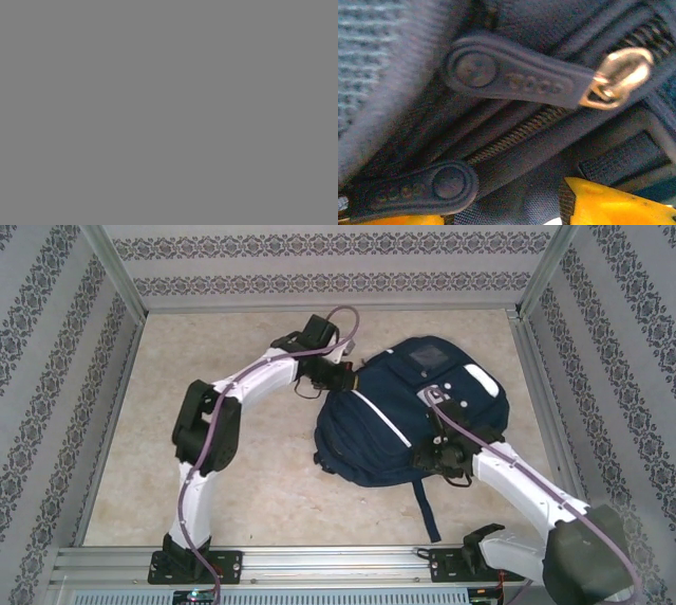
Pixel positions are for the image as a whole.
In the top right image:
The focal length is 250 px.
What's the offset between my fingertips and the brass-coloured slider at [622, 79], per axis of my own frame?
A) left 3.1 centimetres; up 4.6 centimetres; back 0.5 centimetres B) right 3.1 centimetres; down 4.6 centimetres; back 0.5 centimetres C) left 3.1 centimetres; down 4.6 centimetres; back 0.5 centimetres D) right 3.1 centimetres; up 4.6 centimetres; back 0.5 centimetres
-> D) right 3.1 centimetres; up 4.6 centimetres; back 0.5 centimetres
